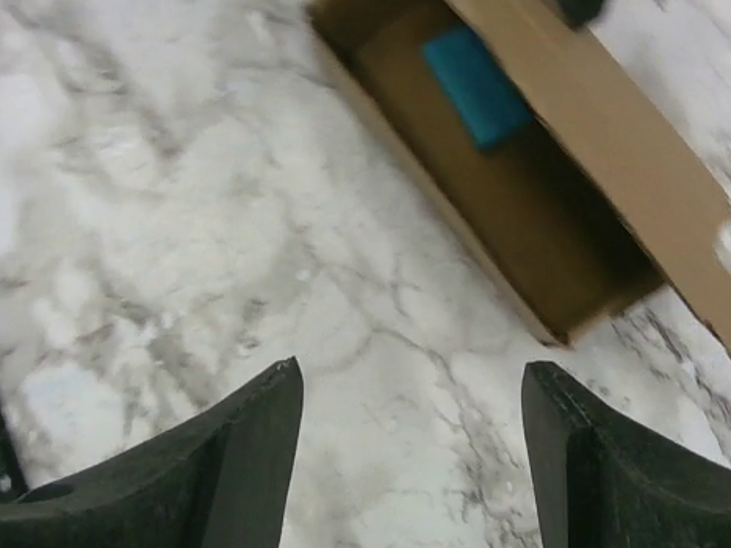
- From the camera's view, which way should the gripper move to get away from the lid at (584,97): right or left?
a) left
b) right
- a)
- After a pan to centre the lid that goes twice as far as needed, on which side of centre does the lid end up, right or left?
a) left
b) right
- a)
